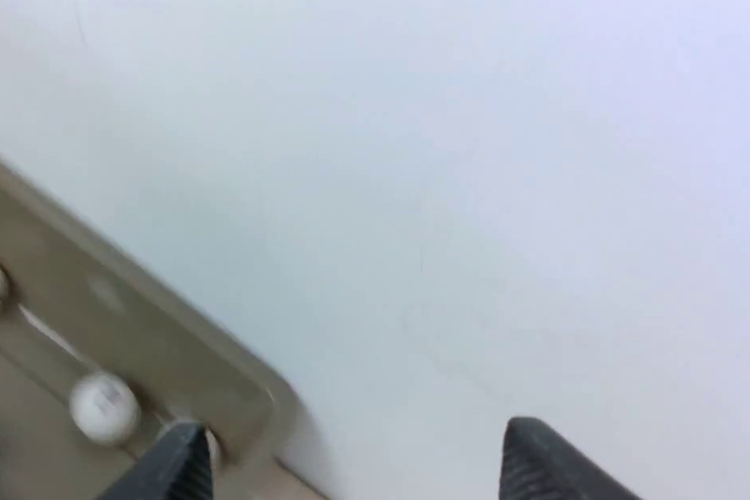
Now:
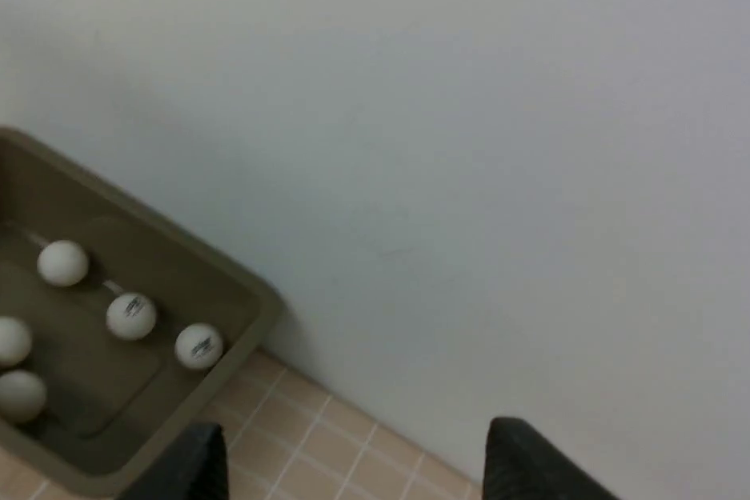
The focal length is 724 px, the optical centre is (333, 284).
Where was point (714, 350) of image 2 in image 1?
out of view
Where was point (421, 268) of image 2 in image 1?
[499, 393]
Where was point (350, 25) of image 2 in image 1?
[446, 69]
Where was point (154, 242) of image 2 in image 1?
[137, 313]
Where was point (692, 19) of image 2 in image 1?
out of view
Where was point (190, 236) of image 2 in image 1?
[184, 309]
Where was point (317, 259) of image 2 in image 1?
[352, 360]
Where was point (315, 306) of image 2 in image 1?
[343, 411]
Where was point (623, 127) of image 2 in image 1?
out of view
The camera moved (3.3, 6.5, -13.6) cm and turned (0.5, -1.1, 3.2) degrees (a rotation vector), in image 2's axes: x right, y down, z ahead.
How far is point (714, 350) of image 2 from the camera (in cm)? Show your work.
In image 1: out of view, so can't triangulate
Estimated depth: about 43.0 cm
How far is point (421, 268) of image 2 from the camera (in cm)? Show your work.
In image 1: (499, 393)
Lens distortion: small
Without the rotation = (499, 393) rotated by (-0.5, 1.1, -3.2) degrees = (520, 390)
Parallax in y = 390 - 268 = 122 px
Pixels from centre = 390 - 284 = 106 px
Depth = (focal length * move down - pixels from centre * move ahead) / parallax = (724 * 6.5 - 106 * (-13.6)) / 122 = (4706 - (-1441.6)) / 122 = 6147.6 / 122 = 50.4 cm
